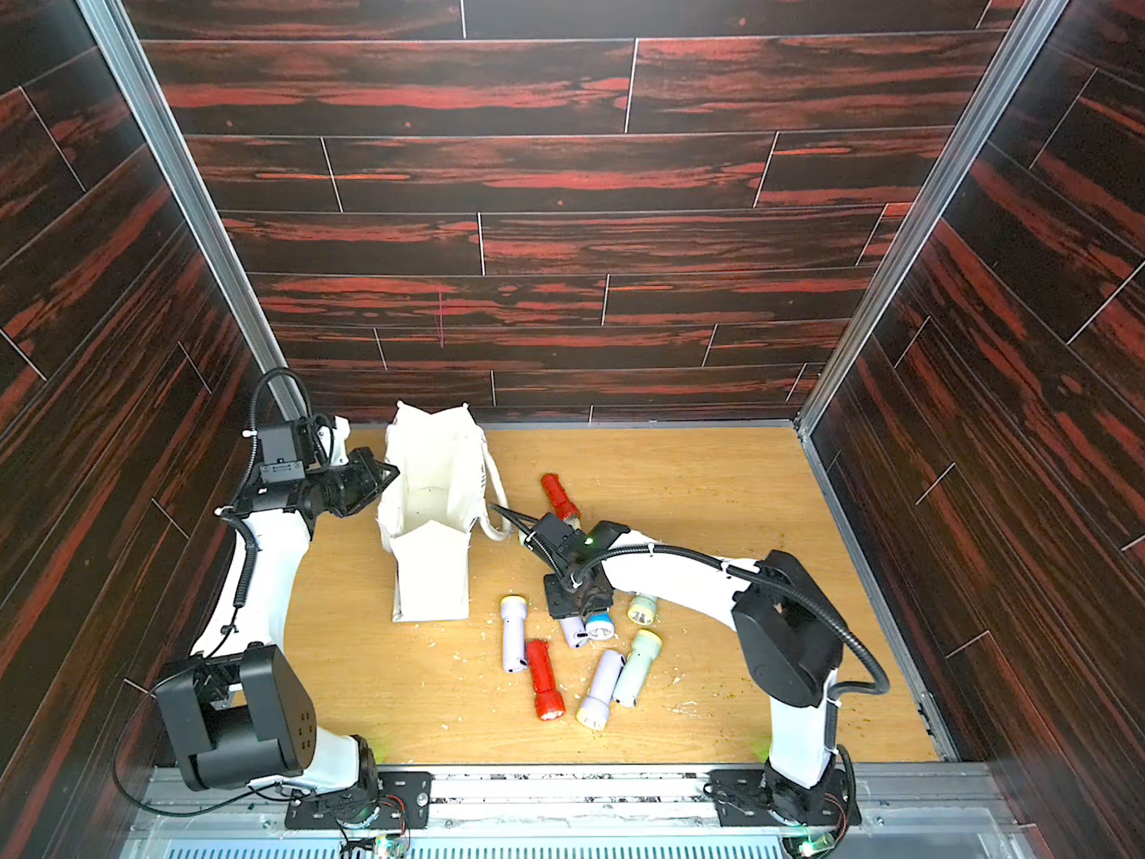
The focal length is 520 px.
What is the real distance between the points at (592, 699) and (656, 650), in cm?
13.7
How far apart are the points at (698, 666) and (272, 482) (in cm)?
70.5
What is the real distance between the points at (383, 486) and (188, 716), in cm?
36.4
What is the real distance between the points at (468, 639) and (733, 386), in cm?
78.0
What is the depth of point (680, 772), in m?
0.782
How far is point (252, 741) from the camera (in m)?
0.434
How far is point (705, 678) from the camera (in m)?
0.860
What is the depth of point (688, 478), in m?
1.130
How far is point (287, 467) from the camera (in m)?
0.635
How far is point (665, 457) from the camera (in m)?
1.177
